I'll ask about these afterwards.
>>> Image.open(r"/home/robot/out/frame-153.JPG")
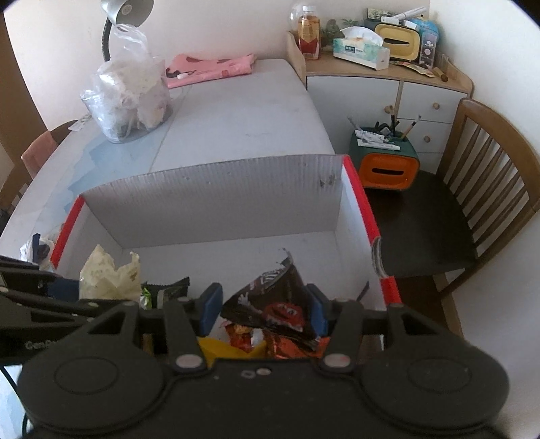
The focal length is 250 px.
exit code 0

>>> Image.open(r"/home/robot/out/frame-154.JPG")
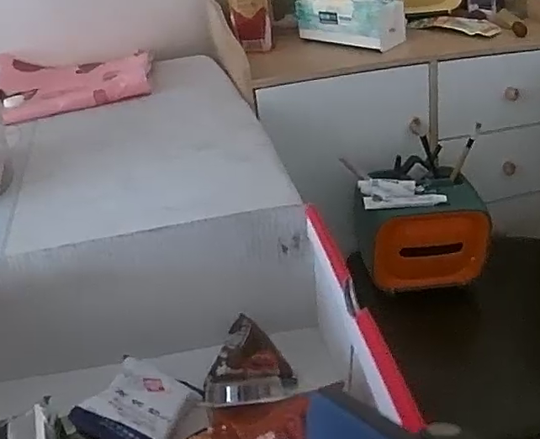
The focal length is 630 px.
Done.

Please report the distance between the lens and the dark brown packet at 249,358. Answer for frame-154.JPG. 0.407 m.
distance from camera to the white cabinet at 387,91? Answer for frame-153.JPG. 0.581 m.
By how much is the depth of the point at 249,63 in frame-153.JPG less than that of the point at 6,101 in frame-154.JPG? 0.353 m.
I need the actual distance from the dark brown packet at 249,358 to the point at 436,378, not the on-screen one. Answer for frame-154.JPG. 0.497 m.
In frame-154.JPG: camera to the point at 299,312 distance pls 0.461 m.
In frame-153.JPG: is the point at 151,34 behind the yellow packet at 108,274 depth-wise Yes.
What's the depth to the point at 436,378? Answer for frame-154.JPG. 0.821 m.
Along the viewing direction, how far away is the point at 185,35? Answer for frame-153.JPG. 0.695 m.
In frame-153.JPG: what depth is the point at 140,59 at 0.411 m.
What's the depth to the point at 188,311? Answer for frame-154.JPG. 0.443 m.
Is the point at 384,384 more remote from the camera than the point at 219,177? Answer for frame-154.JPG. No.
